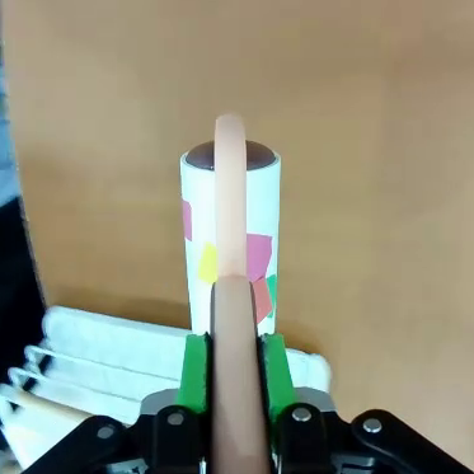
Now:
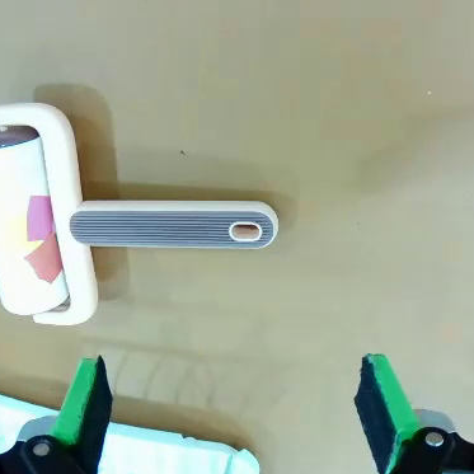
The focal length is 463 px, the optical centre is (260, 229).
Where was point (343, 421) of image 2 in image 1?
[396, 331]
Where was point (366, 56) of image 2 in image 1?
[424, 54]
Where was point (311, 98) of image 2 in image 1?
[387, 80]
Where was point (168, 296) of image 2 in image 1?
hidden
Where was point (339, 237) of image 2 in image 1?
[402, 178]
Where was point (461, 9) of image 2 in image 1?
out of view
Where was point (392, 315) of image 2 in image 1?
[436, 240]
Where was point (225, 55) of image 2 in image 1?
[330, 47]
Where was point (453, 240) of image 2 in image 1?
out of view
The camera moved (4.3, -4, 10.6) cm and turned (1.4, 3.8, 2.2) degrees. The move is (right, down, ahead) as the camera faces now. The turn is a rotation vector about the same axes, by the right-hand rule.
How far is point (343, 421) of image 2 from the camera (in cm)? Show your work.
Match in image 1: (396, 331)
Lens distortion: too large to triangulate
Depth ≈ 32.0 cm
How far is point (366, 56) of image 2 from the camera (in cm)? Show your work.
Match in image 1: (424, 54)
Lens distortion: too large to triangulate
Depth ≈ 21.3 cm
